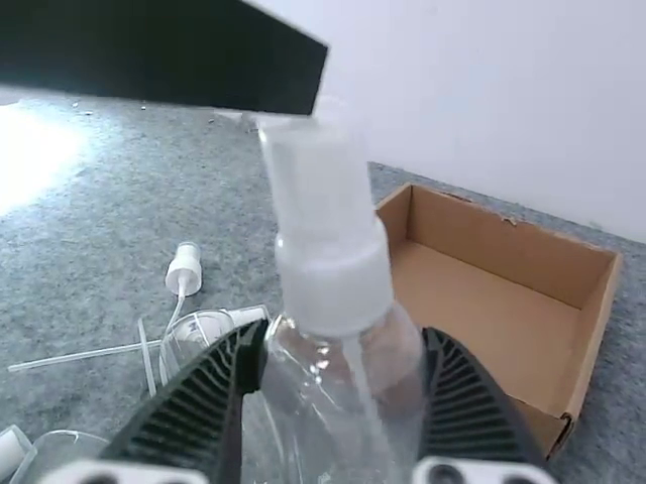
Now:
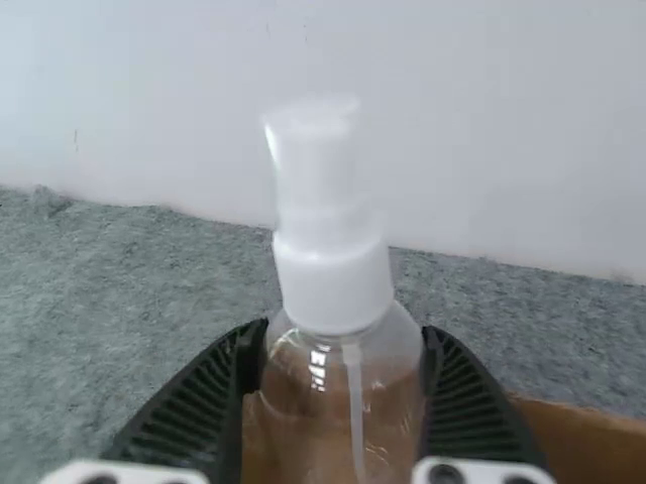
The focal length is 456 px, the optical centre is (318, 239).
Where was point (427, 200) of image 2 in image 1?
[482, 147]
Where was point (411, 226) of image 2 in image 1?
[467, 165]
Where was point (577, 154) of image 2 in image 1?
[577, 125]
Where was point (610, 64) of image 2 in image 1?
[601, 72]
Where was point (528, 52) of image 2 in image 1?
[559, 59]
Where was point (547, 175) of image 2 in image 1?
[558, 138]
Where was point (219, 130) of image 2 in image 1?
[362, 79]
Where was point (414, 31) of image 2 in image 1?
[500, 36]
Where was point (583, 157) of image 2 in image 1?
[581, 128]
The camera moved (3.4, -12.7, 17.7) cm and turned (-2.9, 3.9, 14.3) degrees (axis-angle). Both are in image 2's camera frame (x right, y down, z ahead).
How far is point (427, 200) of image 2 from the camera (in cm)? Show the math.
Same point in image 1: (482, 147)
Lens distortion: small
Corrected for the turn = (482, 147) rotated by (2.9, -3.9, -14.3) degrees = (420, 91)
Disparity in y = 91 - 200 = -109 px
Pixels from centre = 91 - 239 = -148 px
Depth = (focal length * move down - pixels from centre * move ahead) / disparity = (456 * (-12.7) - (-148) * 17.7) / (-109) = (-5791.2 - (-2619.6)) / (-109) = -3171.6 / (-109) = 29.1 cm
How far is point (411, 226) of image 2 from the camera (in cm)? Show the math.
Same point in image 1: (467, 165)
Lens distortion: small
Corrected for the turn = (467, 165) rotated by (2.9, -3.9, -14.3) degrees = (410, 112)
Disparity in y = 112 - 226 = -114 px
Pixels from centre = 112 - 239 = -127 px
Depth = (focal length * move down - pixels from centre * move ahead) / disparity = (456 * (-12.7) - (-127) * 17.7) / (-114) = (-5791.2 - (-2247.9)) / (-114) = -3543.3 / (-114) = 31.1 cm
